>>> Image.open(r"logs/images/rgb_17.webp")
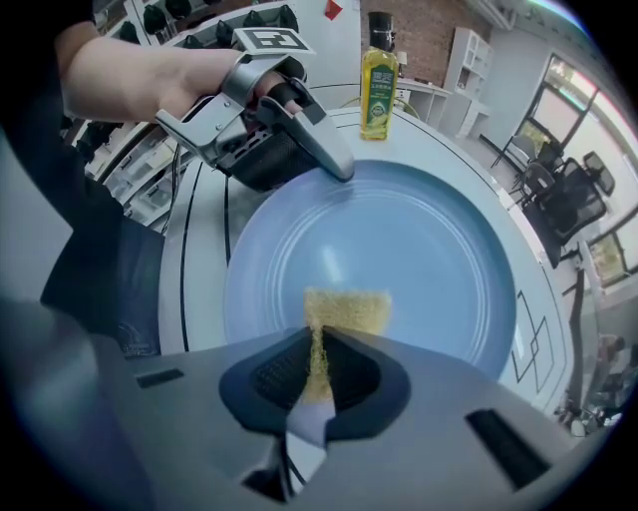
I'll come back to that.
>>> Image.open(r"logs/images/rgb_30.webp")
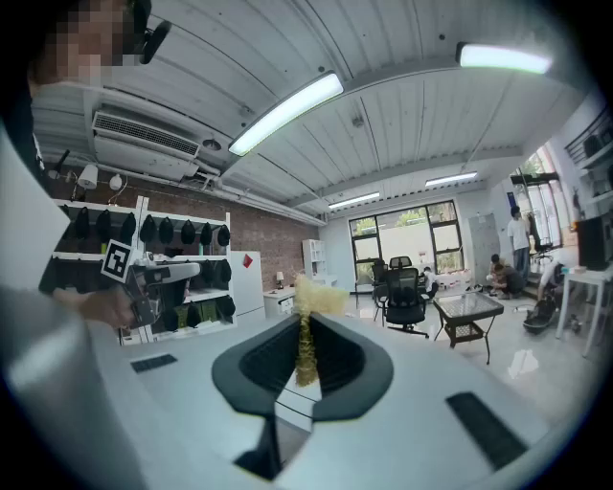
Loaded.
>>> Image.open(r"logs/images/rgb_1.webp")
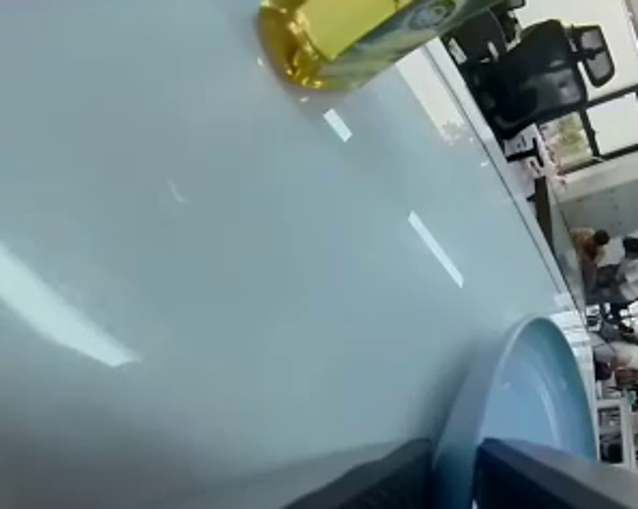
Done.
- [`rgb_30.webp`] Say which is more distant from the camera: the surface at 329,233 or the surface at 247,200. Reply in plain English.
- Of the surface at 329,233 and the surface at 247,200, the one with the larger depth is the surface at 329,233.
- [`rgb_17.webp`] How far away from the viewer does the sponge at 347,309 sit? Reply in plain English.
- The camera is separated from the sponge at 347,309 by 113mm.
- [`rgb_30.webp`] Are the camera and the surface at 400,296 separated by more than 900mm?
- yes
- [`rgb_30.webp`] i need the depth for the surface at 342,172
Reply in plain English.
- Relative to the camera, the surface at 342,172 sits at a depth of 2640mm.
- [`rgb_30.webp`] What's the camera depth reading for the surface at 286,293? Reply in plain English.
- The camera sees the surface at 286,293 at a depth of 2696mm.
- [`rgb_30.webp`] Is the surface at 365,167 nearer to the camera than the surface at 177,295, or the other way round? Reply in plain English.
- For the surface at 177,295 versus the surface at 365,167, closer to the camera is the surface at 177,295.
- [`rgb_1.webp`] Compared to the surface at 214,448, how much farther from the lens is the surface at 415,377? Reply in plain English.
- The surface at 415,377 is farther from the camera than the surface at 214,448 by 51mm.
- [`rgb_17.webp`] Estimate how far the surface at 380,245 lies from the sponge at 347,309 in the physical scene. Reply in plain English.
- Between the sponge at 347,309 and the surface at 380,245, the distance is 70mm.
